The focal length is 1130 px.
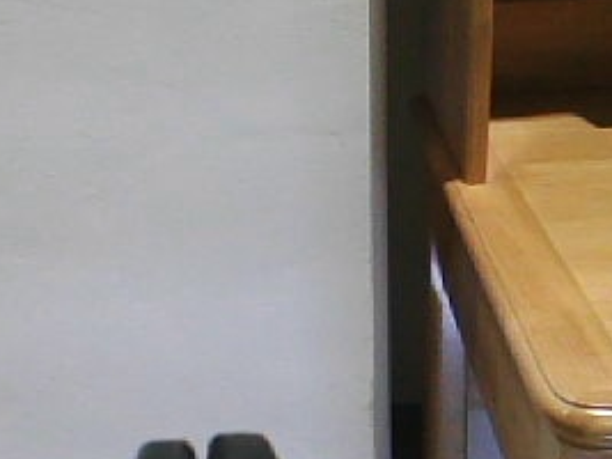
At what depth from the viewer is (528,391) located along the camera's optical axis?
57.5cm

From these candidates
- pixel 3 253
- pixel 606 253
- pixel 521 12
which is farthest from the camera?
pixel 521 12

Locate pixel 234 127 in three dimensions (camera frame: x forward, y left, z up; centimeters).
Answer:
(78.6, 4.9, 7.1)

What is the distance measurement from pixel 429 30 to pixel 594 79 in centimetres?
17.0

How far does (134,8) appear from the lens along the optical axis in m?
0.752

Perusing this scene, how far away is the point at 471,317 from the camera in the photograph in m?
0.752

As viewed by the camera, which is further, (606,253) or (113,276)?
(113,276)

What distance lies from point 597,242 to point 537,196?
0.083 metres

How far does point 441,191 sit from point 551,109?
0.586ft

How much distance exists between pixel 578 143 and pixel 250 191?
0.255 meters

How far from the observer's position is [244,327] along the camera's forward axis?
2.771ft

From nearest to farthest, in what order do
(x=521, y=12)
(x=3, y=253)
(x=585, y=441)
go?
(x=585, y=441) → (x=3, y=253) → (x=521, y=12)

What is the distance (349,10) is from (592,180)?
207mm

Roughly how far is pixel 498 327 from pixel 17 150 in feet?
1.171

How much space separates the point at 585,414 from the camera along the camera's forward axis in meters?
0.541

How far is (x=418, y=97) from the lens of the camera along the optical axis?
97.4cm

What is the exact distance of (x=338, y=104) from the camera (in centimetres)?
78.1

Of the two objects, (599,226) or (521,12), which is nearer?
(599,226)

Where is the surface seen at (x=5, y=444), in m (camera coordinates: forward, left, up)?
(0.877, 0.235, -0.169)

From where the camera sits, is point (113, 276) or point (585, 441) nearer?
point (585, 441)

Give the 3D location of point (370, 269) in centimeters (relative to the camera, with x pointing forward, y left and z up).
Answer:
(82.1, -4.6, -2.9)

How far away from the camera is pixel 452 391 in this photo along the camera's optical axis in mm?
1041

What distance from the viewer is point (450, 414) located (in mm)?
1063
